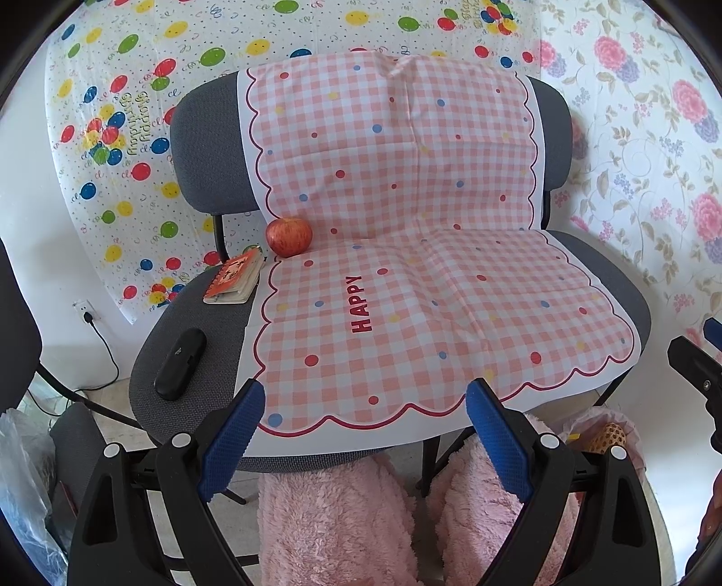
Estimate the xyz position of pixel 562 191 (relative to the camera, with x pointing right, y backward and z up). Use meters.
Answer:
(0.624, -0.655, 0.369)

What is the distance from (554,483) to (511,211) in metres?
0.596

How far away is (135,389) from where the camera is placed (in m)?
0.266

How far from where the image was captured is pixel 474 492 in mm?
232

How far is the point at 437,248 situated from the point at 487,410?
39.2cm

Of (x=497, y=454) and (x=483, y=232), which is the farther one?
(x=483, y=232)

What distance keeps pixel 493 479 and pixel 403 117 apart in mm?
527

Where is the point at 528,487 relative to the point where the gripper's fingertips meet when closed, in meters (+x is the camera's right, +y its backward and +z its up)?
(0.045, 0.076, -0.014)

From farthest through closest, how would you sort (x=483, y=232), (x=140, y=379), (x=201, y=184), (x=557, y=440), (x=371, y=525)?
1. (x=483, y=232)
2. (x=201, y=184)
3. (x=140, y=379)
4. (x=371, y=525)
5. (x=557, y=440)

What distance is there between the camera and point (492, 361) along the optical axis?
280 millimetres

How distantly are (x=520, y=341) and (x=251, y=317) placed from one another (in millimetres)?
344

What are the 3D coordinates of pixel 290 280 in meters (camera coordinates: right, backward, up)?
(-0.113, -0.417, 0.043)

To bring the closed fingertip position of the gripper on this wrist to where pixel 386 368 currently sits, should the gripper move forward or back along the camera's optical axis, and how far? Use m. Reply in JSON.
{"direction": "forward", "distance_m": 0.149}

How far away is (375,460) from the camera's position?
28.4 centimetres

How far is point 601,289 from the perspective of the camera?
0.351 metres

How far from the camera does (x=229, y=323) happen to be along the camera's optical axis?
1.149ft

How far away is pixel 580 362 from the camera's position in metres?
0.268

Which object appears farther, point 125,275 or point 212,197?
point 125,275

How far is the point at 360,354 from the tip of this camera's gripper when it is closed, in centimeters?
16.6

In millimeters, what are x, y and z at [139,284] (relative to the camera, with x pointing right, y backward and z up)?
(-615, -579, 67)

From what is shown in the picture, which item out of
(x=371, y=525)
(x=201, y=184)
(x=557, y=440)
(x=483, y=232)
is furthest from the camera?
(x=483, y=232)

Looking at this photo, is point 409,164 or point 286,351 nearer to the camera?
point 286,351

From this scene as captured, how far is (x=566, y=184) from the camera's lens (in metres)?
0.624

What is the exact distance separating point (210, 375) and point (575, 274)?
58.4cm

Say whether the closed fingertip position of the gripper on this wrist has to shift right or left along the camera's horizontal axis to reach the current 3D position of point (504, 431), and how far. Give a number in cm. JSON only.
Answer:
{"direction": "right", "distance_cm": 4.6}

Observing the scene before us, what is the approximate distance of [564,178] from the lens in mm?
466

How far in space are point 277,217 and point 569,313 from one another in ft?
1.691
